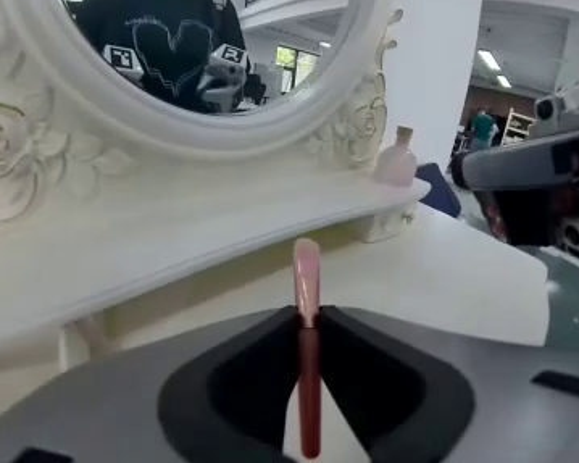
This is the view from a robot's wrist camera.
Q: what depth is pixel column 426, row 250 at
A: It's 16.1 in away.
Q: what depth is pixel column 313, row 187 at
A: It's 14.7 in away.
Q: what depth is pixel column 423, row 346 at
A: It's 2.8 in away.
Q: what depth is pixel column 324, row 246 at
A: It's 15.7 in away.
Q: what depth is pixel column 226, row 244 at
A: It's 8.9 in away.
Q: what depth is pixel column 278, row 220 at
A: It's 10.9 in away.
